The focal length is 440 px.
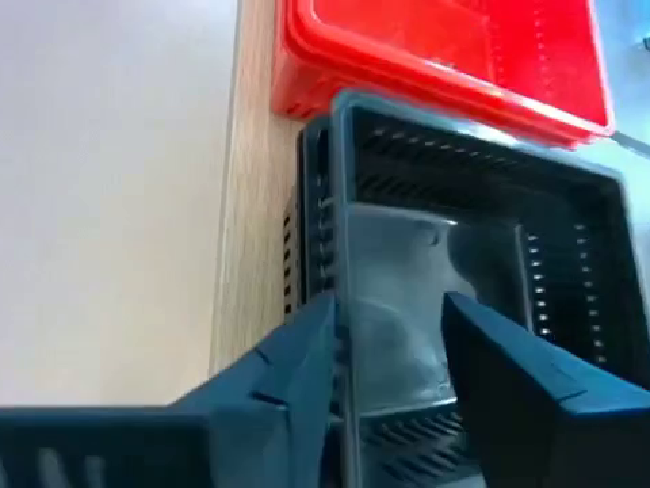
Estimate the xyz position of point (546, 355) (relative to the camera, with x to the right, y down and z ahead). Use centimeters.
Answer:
(3.7, 1.9, 7.1)

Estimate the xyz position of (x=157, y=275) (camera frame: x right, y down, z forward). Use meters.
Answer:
(-0.114, 0.022, 0.312)

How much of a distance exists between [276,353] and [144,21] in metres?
0.362

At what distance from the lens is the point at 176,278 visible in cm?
31.7

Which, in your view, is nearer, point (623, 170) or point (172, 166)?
point (172, 166)

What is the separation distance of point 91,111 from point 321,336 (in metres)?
0.306

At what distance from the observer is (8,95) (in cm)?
29.9

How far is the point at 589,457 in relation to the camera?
0.170 ft

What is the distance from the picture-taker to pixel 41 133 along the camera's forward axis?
302 millimetres

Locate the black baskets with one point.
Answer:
(470,204)

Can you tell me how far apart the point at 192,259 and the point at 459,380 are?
26.3 cm

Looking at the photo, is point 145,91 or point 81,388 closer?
point 81,388

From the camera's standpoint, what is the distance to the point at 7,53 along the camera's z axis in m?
0.305

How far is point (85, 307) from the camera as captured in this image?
0.290m

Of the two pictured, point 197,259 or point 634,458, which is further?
point 197,259

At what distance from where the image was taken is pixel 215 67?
36.8 cm

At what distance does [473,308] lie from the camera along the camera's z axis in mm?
93
